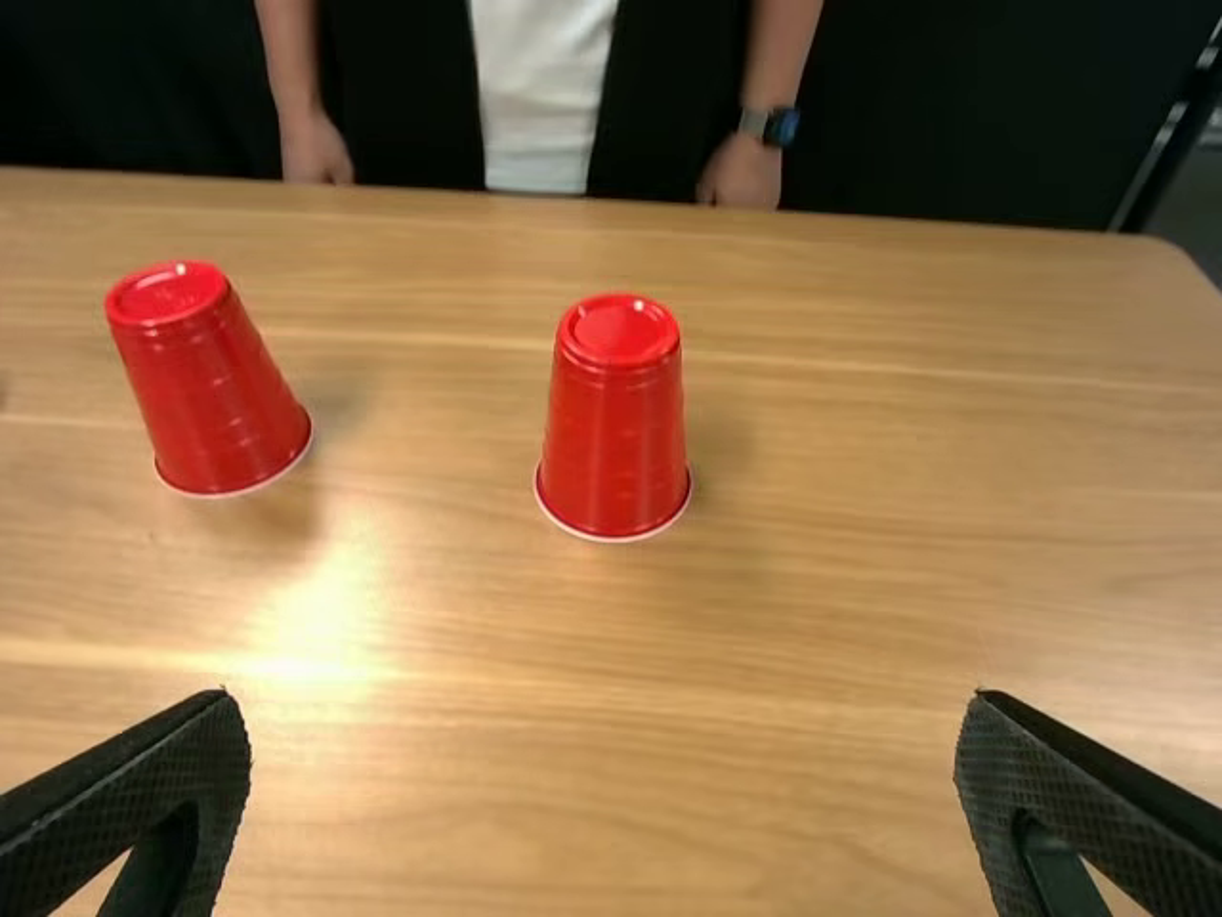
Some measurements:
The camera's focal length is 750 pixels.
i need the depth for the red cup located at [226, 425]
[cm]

42.4 cm or so.

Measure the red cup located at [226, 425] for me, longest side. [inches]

Somewhere around 5.3 in.

